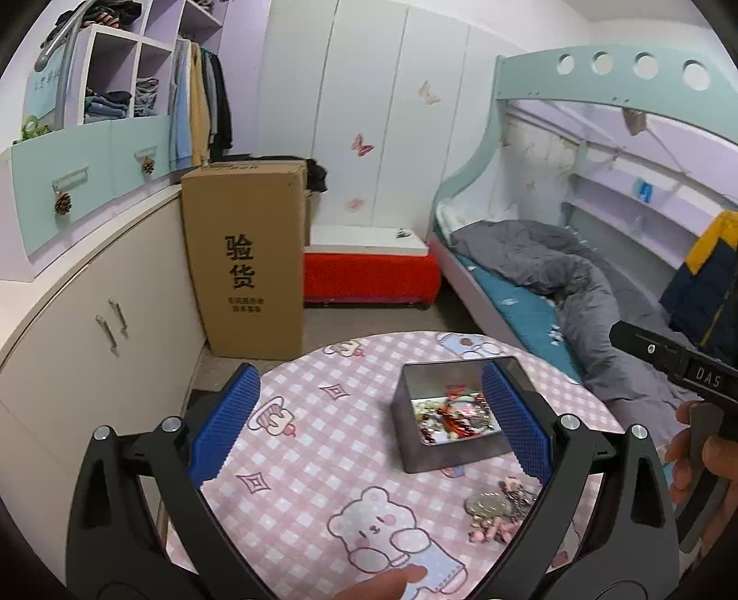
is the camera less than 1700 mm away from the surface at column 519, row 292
Yep.
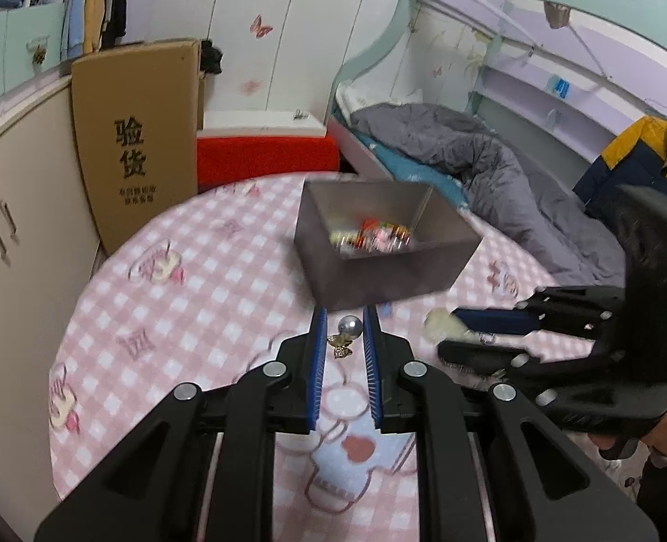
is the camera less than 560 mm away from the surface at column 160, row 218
Yep.
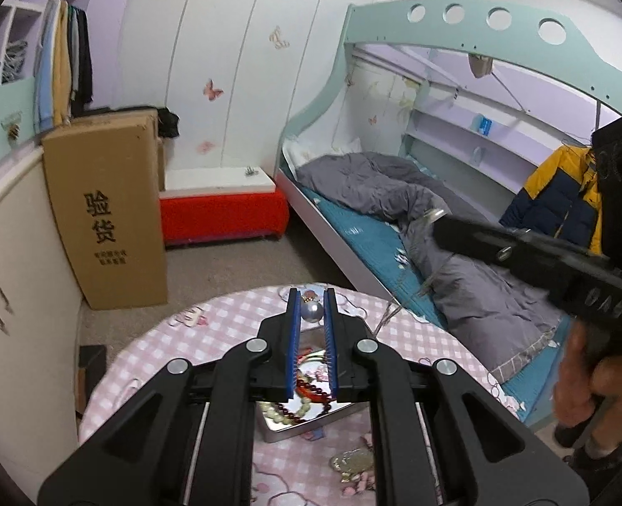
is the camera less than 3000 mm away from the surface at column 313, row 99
Yep.
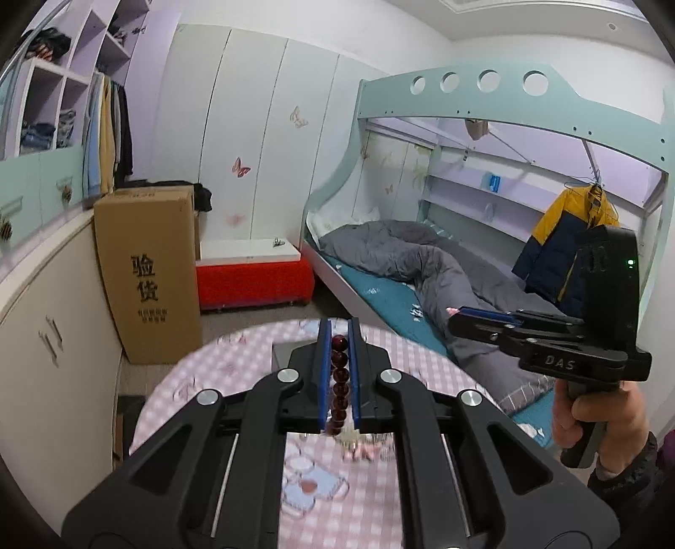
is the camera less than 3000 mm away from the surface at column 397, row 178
Yep.
